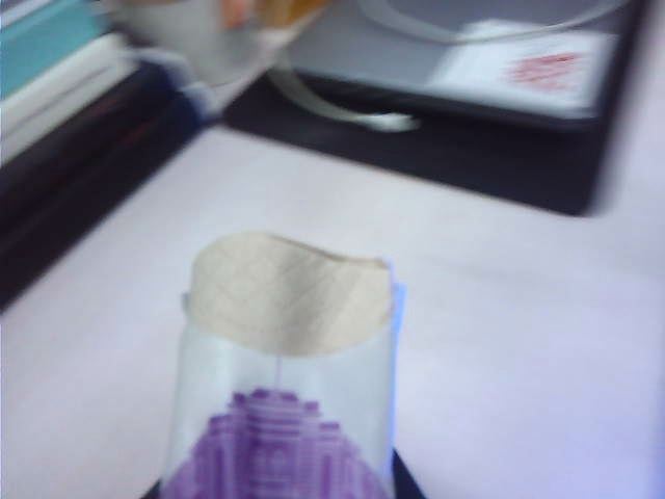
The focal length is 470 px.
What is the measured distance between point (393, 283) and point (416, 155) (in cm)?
9.5

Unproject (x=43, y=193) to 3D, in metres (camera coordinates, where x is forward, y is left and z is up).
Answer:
(0.273, 0.172, 0.033)

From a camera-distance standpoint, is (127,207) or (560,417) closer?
(560,417)

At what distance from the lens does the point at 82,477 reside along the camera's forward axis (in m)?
0.19

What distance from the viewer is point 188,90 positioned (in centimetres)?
33.1

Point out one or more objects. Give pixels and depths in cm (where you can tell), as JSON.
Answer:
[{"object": "tissue", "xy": [289, 294]}, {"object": "whitish counter", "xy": [499, 344], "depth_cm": 21.1}]

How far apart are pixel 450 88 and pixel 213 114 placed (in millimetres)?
170

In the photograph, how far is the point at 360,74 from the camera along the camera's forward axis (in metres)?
0.32

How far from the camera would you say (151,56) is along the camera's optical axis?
1.059 ft

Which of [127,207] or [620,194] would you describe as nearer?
[620,194]

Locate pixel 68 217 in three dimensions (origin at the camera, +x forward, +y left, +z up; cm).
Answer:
(28.4, 16.4, 2.0)

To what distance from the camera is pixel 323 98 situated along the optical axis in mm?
337

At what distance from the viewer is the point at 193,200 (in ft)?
0.96

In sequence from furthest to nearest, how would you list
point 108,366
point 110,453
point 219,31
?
point 219,31
point 108,366
point 110,453

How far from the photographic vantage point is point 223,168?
310 millimetres

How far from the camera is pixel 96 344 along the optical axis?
0.769ft

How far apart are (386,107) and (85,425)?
0.25 meters

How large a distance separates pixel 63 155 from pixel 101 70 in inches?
2.44
